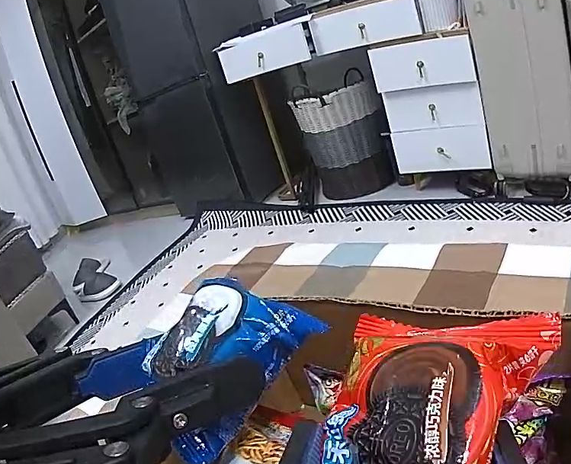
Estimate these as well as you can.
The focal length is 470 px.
what is distance of the surface at (540,81) to the camera
Looks like 1.243 m.
Taking depth into account, what's the distance between the surface at (540,81) and the surface at (10,338)?
Somewhere around 1.756 m.
How far apart are the surface at (470,238) and the surface at (268,313) in real space, point to point?
Roughly 1.272 m.
The surface at (10,338) — depth?
About 1.199 m.
From the camera's point of view, which is nearer: the surface at (268,313) or the surface at (335,25)?
Going with the surface at (268,313).
